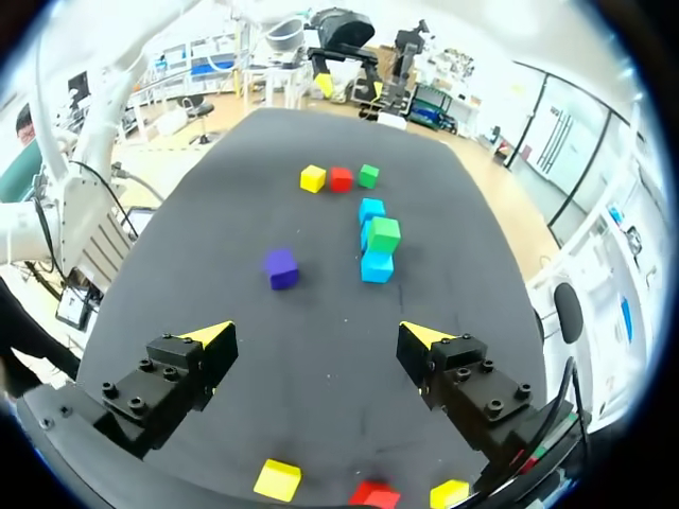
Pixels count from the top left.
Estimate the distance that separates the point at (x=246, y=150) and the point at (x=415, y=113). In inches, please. It's about 155.4 in.
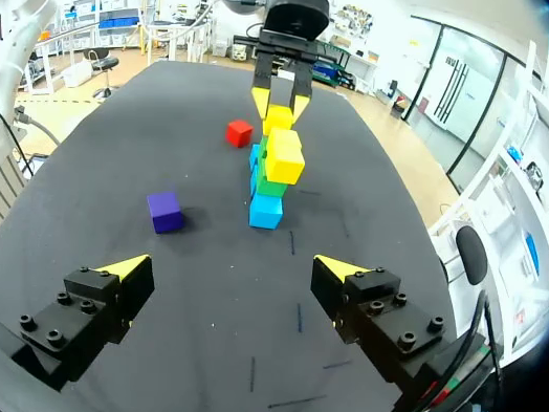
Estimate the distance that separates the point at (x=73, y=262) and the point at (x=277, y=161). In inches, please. It's about 9.2 in.
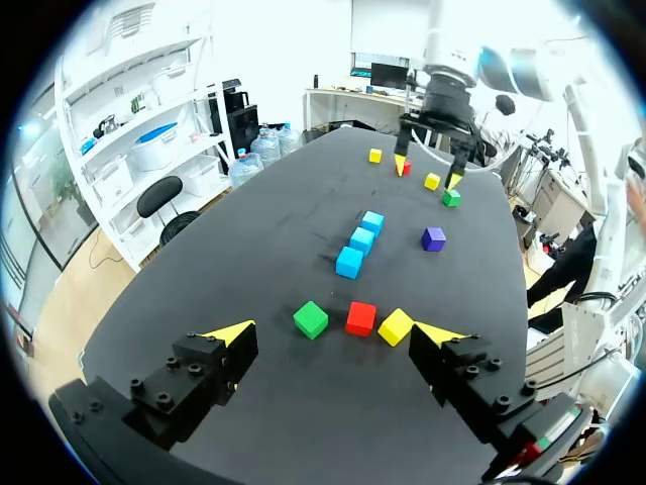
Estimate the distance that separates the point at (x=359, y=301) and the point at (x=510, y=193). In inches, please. It's about 112.3 in.
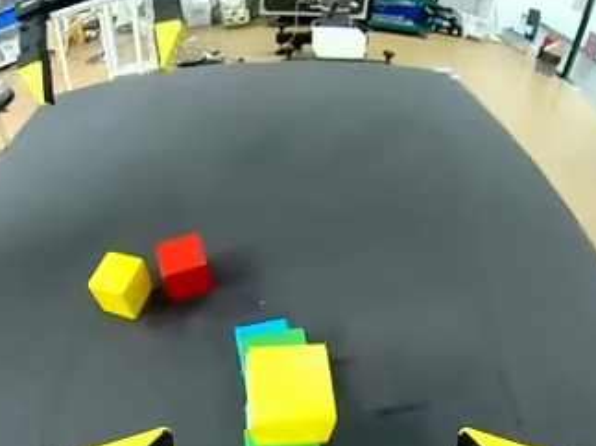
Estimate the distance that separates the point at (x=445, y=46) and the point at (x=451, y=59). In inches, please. It's about 16.6 in.
